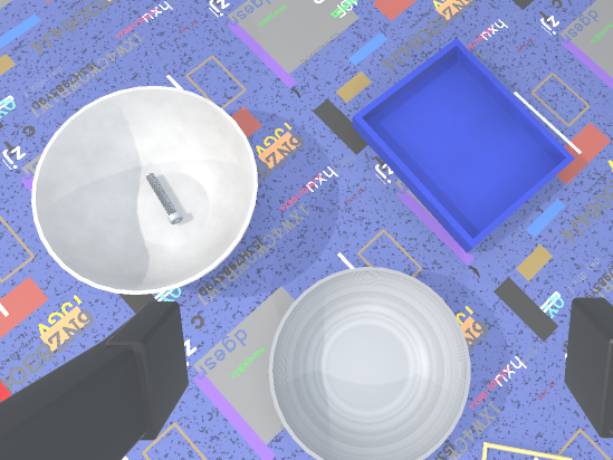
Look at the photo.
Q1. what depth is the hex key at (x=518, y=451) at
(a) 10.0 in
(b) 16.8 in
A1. (b) 16.8 in

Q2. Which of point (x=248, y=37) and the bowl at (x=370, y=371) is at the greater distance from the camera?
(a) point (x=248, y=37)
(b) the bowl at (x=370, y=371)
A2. (a) point (x=248, y=37)

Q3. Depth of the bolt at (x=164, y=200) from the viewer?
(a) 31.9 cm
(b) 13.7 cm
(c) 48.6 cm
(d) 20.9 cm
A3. (c) 48.6 cm

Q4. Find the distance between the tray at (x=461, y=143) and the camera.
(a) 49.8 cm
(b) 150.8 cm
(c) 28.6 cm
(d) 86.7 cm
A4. (a) 49.8 cm

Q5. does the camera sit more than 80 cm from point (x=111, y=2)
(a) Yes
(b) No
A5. (b) No

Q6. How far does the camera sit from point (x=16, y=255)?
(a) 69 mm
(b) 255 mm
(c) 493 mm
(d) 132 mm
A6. (c) 493 mm

